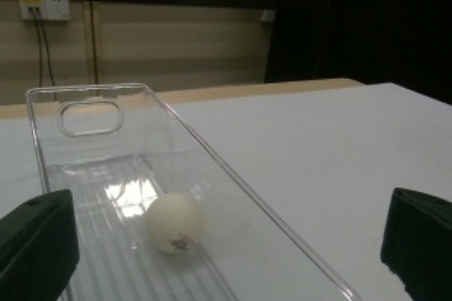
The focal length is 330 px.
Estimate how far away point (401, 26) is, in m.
1.064
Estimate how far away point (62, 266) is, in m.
0.076
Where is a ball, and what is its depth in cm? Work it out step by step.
Position in the image: (176, 223)
Edges: (169, 192), (179, 252)
Apparent span = √((179 − 169)² + (252 − 192)²) = 61 px
Real span ≈ 3.9 cm
Distance from the camera = focal length × real span ÷ apparent span = 330 × 3.9 ÷ 61 = 21.1 cm
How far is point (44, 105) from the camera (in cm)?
27.1
